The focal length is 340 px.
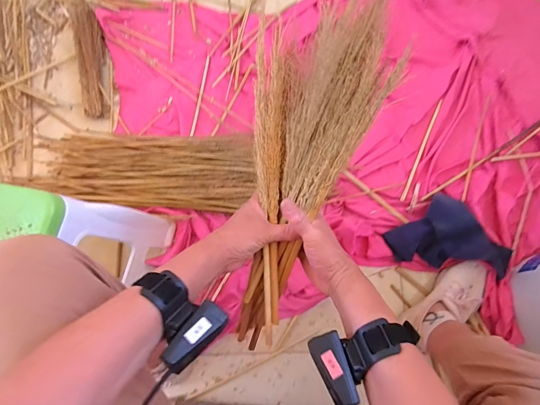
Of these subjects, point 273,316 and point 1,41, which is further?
point 1,41

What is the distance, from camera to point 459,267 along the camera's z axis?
2.224 feet

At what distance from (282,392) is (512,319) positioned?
0.46 m

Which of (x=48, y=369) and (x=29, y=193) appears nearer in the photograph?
(x=48, y=369)

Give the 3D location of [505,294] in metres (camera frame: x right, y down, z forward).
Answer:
(0.464, 0.181, 0.646)

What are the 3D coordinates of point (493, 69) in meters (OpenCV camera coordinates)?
(0.557, -0.331, 0.802)

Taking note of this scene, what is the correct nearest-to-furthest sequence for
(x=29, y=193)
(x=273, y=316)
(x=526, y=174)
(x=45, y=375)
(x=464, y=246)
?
(x=45, y=375) < (x=273, y=316) < (x=29, y=193) < (x=464, y=246) < (x=526, y=174)

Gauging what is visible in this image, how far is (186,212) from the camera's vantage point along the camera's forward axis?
2.554 feet

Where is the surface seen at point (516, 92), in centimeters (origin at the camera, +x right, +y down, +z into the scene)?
(60.5, -26.9, 78.7)

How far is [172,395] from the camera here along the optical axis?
0.69 m

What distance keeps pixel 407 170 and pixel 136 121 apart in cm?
66.7

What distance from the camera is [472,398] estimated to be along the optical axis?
37.3 cm

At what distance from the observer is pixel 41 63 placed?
0.95 meters

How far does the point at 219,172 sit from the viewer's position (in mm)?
767

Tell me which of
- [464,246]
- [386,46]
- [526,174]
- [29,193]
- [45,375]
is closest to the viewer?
[45,375]

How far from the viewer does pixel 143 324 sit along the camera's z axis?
32.3 centimetres

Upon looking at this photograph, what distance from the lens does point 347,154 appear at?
0.40 metres

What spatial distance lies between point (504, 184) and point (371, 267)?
0.36 metres

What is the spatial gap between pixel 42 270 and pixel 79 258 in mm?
33

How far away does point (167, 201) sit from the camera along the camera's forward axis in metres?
0.78

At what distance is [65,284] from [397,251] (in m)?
0.59

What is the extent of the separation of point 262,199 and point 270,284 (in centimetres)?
10.7

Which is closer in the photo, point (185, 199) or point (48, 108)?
point (185, 199)
